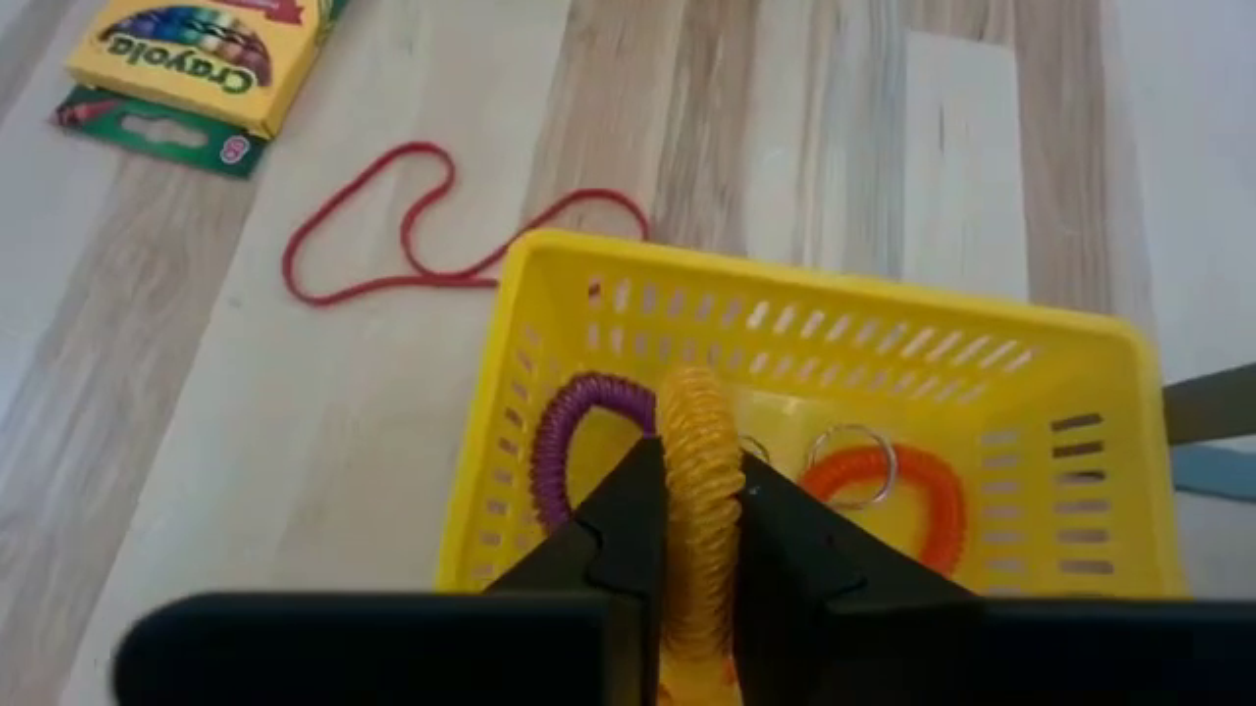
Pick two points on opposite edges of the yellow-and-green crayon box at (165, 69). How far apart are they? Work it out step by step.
Physical size: about 7.6 cm
Edges: (69, 69), (307, 69)
Apparent size = 307 - 69 = 238 px
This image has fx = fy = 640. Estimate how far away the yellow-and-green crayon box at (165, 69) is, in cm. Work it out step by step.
Distance = focal length * physical size / apparent size = 640 * 7.6 / 238 = 20.4 cm
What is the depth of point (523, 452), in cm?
15.6
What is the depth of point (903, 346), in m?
0.17
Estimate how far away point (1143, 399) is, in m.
0.14
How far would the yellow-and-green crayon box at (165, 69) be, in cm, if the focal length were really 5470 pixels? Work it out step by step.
Distance = focal length * physical size / apparent size = 5470 * 7.6 / 238 = 174.7 cm
